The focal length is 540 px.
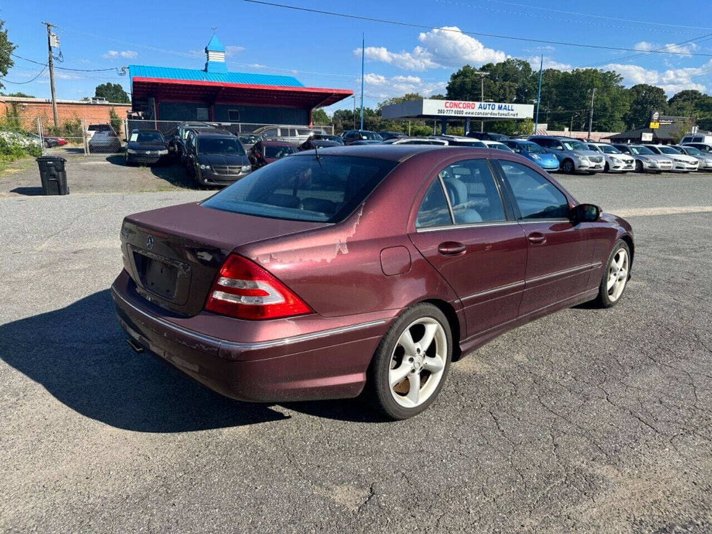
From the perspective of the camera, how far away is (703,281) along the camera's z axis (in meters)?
6.35

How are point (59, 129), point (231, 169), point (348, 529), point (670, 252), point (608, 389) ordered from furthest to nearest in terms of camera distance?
point (59, 129)
point (231, 169)
point (670, 252)
point (608, 389)
point (348, 529)

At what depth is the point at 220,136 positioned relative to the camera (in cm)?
1736

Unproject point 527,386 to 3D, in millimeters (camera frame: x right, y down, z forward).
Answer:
(1152, 803, 3607)

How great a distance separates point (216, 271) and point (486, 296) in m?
1.79

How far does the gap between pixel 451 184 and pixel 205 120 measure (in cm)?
3937

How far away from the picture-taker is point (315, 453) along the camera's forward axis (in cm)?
281

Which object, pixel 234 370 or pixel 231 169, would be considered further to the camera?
pixel 231 169

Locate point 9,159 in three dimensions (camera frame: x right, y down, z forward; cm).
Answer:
(-1380, -426, 2131)

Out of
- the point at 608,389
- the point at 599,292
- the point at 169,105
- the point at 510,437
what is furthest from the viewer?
the point at 169,105

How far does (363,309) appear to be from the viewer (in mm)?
2791

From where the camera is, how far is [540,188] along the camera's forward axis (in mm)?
4230

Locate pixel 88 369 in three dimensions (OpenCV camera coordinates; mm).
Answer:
(-1839, 705, 3678)

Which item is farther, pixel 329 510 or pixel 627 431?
pixel 627 431

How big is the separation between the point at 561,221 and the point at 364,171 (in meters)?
1.84

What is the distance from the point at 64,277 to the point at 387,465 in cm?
472

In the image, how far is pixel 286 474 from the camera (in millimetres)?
2633

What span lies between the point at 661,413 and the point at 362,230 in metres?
2.18

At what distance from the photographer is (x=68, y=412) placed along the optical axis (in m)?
3.15

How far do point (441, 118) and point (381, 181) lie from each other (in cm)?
4602

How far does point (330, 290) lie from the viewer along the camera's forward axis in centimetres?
269

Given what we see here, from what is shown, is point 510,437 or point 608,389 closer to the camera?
point 510,437

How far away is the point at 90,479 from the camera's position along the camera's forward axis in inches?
101
